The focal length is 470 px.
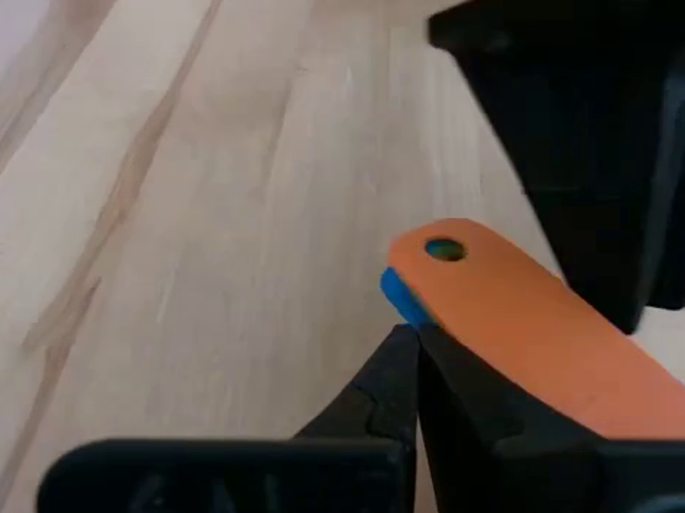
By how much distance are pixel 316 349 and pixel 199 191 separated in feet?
0.26

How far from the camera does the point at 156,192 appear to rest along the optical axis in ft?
0.60

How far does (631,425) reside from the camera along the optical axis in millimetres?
81

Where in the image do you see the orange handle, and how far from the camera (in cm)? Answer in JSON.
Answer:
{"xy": [509, 324], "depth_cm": 9.6}

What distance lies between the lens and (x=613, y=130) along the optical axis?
0.298 feet

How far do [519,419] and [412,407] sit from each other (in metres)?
0.01

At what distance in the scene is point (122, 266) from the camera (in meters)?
0.16

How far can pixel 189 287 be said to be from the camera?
0.16m

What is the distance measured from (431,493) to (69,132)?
0.620 feet

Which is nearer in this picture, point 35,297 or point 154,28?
point 35,297

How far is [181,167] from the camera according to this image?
7.53 inches

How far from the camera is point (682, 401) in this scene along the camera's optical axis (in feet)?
0.28

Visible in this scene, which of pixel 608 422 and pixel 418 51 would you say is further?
pixel 418 51

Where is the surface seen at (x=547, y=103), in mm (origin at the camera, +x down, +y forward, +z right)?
(-33, 98, 44)

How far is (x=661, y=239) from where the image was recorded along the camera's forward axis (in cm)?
9.8

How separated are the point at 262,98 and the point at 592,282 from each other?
0.17m

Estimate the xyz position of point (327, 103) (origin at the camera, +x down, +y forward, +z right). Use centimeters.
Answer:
(-7.3, 22.7, -0.7)

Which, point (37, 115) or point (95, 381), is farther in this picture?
point (37, 115)
